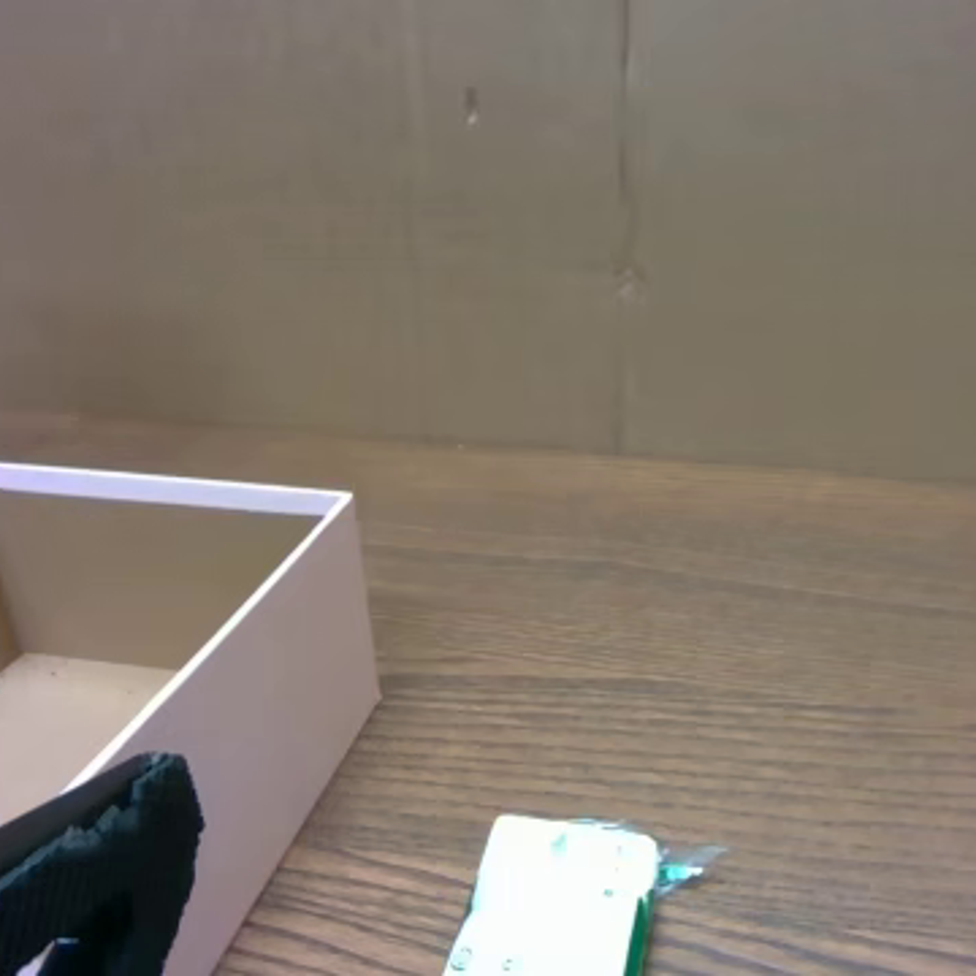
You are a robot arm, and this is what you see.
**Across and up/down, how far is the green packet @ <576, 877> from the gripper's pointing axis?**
It's 0.4 inches to the left and 6.3 inches down.

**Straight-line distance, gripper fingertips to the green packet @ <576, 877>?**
The gap is 8.1 inches.

